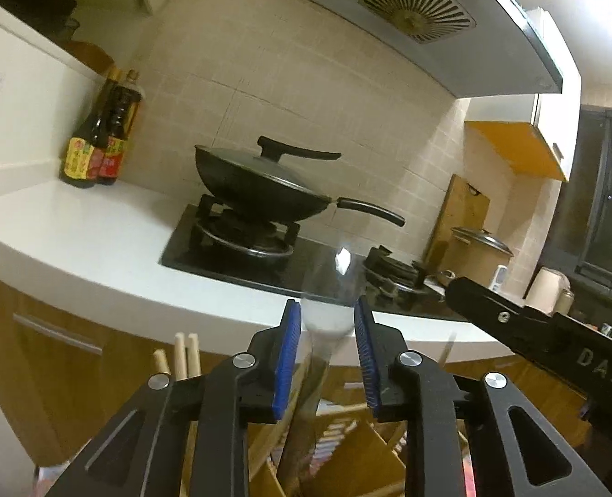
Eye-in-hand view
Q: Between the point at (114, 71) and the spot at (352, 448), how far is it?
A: About 74.9cm.
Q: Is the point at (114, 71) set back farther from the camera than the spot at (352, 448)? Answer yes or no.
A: Yes.
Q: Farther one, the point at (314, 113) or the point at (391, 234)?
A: The point at (391, 234).
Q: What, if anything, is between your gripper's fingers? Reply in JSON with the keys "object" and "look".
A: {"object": "utensil", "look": "long, with a pale, see-through rounded end at the top"}
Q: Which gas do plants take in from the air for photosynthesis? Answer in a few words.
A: Carbon dioxide
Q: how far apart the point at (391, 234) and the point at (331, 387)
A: About 77.7cm.
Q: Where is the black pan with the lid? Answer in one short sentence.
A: The black pan is on the left burner of the stove.
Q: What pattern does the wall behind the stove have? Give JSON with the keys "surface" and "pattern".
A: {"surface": "wall", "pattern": "rectangular beige tiles"}
